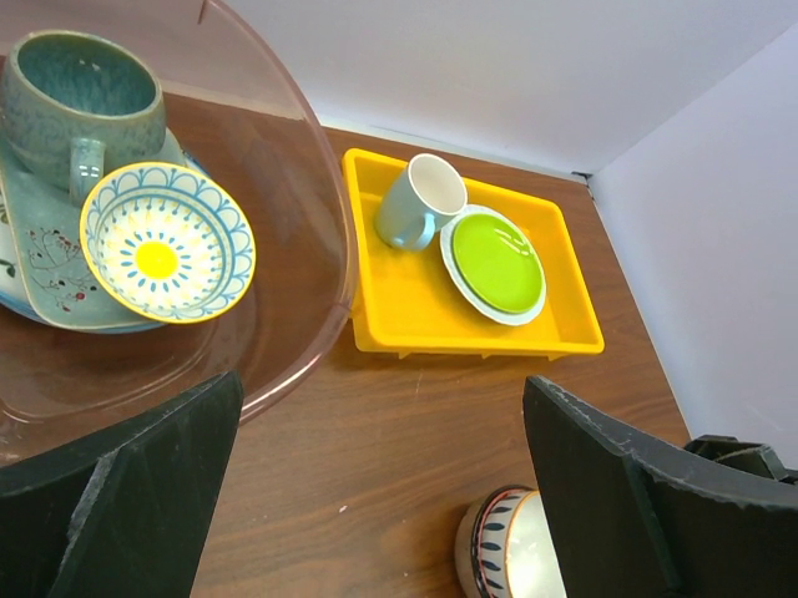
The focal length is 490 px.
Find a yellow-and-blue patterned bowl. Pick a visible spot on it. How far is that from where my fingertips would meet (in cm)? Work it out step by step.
Where the fingertips would meet: at (380, 383), depth ≈ 14.8 cm
Yellow-and-blue patterned bowl: at (167, 242), depth ≈ 38.9 cm
Forward = object depth − fingertip depth = 38.9 − 14.8 = 24.1 cm
Right of the fingertips ≈ -18.4 cm
Down from the fingertips ≈ -7.3 cm
Total distance = √(forward² + right² + down²) = √(24.1² + (-18.4)² + (-7.3)²) = 31.2 cm
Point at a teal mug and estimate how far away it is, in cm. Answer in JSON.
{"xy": [106, 86], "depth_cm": 39.5}
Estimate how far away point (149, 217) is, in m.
0.380
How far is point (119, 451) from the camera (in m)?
0.085
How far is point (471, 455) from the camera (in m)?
0.559
